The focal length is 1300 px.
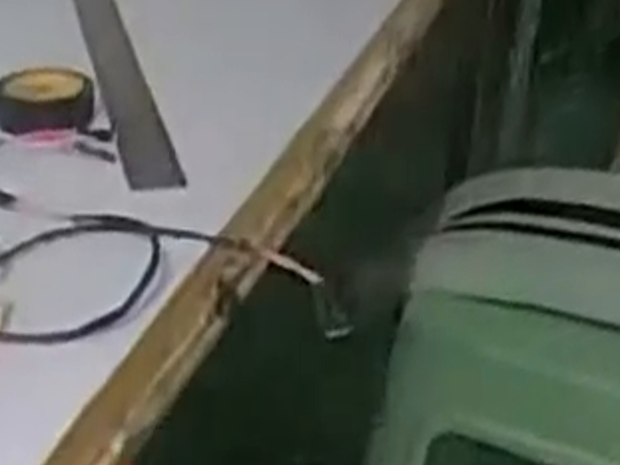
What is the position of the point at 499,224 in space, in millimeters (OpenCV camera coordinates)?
(164, -6, 1218)

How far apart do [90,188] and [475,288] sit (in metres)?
0.633

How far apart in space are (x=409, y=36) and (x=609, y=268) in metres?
0.492

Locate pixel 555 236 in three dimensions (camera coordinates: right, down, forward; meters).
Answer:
(0.207, 0.005, 1.196)

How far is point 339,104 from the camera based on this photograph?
0.668m

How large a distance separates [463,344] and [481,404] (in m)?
0.057

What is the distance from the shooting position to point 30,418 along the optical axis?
456 mm

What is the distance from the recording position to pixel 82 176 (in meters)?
0.566

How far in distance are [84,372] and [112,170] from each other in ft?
0.523

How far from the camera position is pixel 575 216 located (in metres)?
1.224

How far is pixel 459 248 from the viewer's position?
46.35 inches

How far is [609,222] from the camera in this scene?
1.221 m

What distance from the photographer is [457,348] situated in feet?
3.673

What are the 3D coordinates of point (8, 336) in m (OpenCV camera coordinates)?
(-0.102, 0.035, 0.434)

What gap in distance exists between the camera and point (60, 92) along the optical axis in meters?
0.616

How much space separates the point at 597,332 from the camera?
1.134 meters
